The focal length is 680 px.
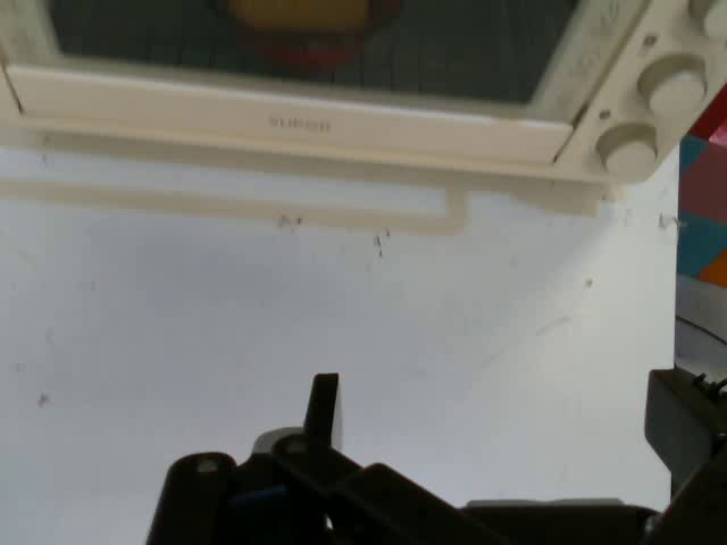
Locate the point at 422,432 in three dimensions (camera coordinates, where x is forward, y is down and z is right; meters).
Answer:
(0.461, 0.108, 0.039)

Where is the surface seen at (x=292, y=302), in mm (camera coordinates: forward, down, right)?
(496, 22, -52)

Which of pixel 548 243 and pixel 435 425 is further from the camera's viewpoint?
pixel 548 243

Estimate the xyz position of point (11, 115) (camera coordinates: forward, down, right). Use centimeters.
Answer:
(49.7, -11.2, -25.2)

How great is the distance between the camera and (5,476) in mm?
412

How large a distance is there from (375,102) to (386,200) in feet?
0.305

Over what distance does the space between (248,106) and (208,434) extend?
226 mm

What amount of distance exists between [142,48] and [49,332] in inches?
7.76

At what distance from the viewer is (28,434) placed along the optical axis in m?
0.427

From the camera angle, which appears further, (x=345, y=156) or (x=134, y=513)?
(x=345, y=156)

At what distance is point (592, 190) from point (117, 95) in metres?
0.385

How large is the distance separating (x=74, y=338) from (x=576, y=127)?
380 mm

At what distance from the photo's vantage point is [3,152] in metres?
0.526

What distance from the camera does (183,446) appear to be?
1.425ft

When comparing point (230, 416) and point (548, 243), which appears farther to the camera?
point (548, 243)

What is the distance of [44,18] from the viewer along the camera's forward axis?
1.405 feet

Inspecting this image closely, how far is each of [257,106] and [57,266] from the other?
7.08 inches

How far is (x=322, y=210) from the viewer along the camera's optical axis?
54.1 cm

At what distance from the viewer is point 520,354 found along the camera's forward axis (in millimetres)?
501

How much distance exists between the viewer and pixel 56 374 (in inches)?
17.61

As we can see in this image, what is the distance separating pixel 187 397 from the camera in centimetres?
45.0
